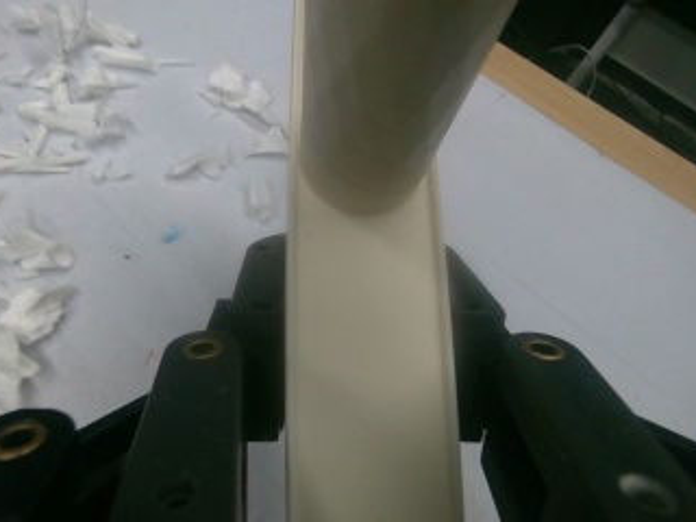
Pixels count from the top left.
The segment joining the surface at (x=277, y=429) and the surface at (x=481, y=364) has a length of 35 millimetres.
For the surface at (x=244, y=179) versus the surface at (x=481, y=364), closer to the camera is the surface at (x=481, y=364).
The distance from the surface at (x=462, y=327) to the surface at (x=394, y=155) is 31 millimetres.
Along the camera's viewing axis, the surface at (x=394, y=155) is 79 millimetres out.
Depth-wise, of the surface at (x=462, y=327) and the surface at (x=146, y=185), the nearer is the surface at (x=462, y=327).
